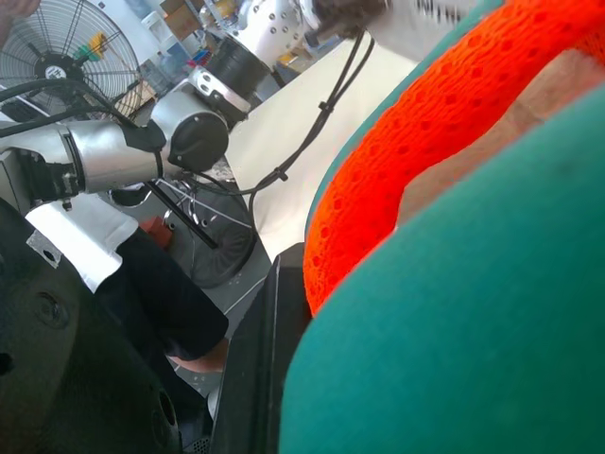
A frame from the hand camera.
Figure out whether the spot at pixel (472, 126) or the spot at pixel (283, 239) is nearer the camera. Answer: spot at pixel (472, 126)
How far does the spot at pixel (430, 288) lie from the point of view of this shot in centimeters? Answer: 5.5
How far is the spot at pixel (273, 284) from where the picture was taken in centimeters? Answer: 7.3
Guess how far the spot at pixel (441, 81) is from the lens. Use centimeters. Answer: 6.4
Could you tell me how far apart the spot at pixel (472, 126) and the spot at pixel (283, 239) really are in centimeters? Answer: 36.4
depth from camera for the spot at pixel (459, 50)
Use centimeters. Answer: 6.4
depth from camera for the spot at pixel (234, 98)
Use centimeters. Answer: 36.8
